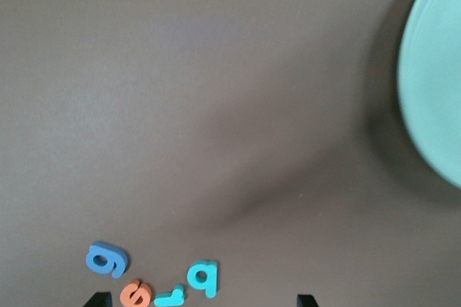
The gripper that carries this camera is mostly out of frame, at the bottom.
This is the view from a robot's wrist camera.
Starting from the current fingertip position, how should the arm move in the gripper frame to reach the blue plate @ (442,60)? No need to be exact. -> Looks like 17 centimetres right, 14 centimetres up and 8 centimetres forward.
